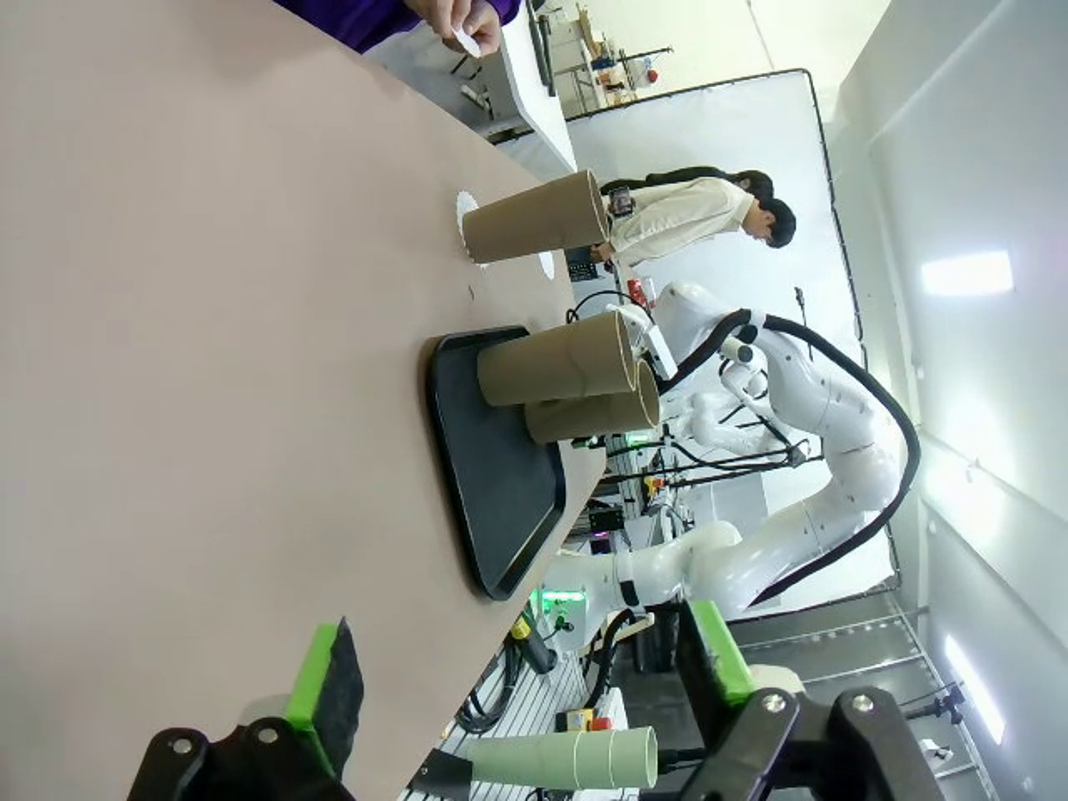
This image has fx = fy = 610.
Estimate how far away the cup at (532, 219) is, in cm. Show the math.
Physical size ≈ 6.9 cm
Opposite edges: (526, 192), (541, 251)
Size in pixels = √((541 - 526)² + (251 - 192)²) = 61 px
Depth = focal length × physical size / size in pixels = 610 × 6.9 / 61 = 69.0 cm
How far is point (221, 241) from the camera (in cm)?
30.6
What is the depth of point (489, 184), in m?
0.86
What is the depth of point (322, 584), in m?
0.34
